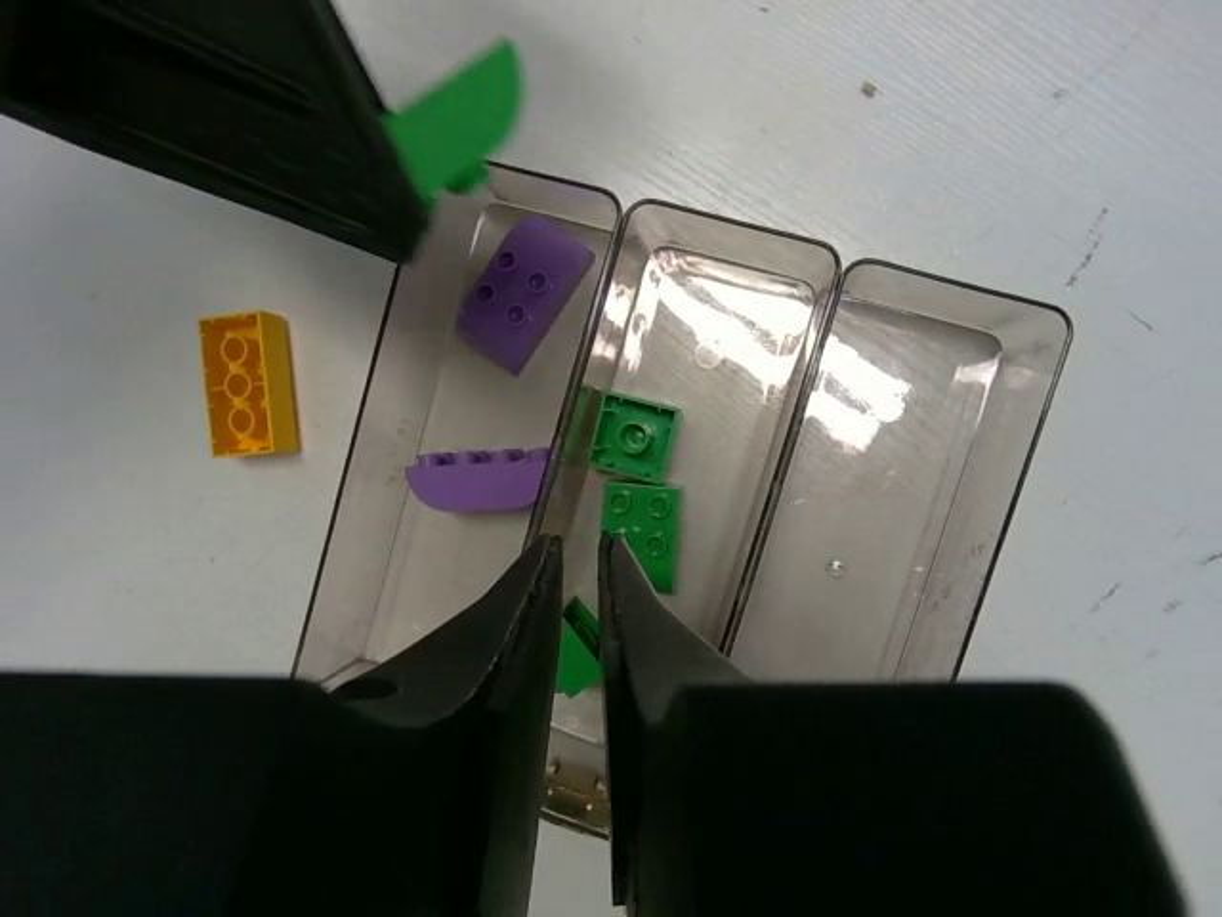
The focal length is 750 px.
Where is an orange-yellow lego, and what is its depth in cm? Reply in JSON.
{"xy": [249, 367], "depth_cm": 33.9}
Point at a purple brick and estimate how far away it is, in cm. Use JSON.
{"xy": [527, 281], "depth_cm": 30.7}
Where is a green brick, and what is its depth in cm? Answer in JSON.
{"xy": [634, 434], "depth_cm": 31.3}
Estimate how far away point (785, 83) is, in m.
0.310
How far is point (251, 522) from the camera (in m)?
0.360
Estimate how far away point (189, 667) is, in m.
0.370
